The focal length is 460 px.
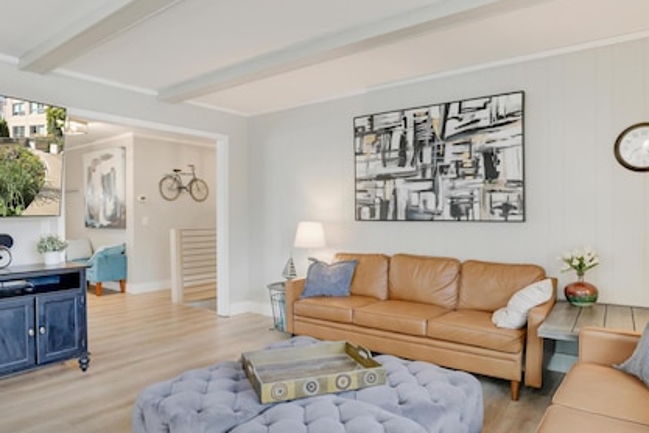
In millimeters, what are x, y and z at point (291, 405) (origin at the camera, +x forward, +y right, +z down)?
(2023, -148, 838)

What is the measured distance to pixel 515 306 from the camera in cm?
318

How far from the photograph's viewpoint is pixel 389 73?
4.23 m

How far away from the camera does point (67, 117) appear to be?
402cm

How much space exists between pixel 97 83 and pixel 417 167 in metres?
3.12

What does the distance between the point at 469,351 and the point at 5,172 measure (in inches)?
145

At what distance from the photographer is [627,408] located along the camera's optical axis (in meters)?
1.88

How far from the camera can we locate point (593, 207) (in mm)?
3543

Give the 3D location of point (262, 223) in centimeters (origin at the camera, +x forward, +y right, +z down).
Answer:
(570, -79, 8)

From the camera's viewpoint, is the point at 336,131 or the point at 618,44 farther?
the point at 336,131

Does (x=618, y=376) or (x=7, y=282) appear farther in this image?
(x=7, y=282)

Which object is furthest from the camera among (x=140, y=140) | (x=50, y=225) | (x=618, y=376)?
(x=140, y=140)

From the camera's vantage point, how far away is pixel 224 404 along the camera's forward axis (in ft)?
6.72

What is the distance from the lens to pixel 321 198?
5.12 metres

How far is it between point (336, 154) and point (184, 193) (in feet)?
13.0

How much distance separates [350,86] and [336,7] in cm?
183

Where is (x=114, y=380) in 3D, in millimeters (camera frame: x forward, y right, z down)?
(3403, -1596, 1242)

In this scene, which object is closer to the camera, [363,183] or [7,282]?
[7,282]

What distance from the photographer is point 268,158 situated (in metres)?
5.60

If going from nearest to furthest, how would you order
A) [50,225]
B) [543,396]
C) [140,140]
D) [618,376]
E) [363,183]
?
[618,376] → [543,396] → [50,225] → [363,183] → [140,140]

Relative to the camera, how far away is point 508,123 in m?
3.86

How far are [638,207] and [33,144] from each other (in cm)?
458

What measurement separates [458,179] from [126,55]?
298 cm
